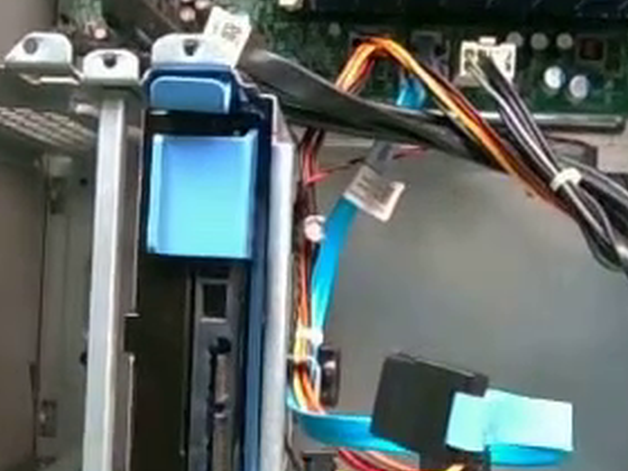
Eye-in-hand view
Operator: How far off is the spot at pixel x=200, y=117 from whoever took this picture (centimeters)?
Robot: roughly 19.9 centimeters
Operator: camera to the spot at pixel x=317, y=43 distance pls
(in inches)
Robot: roughly 13.1 inches
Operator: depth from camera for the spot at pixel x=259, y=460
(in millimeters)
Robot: roughly 204 millimeters
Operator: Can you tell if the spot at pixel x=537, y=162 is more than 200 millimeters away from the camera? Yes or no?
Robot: yes
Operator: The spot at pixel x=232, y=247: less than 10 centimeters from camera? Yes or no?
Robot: no
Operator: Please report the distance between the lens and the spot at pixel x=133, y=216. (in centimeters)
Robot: roughly 20.3 centimeters
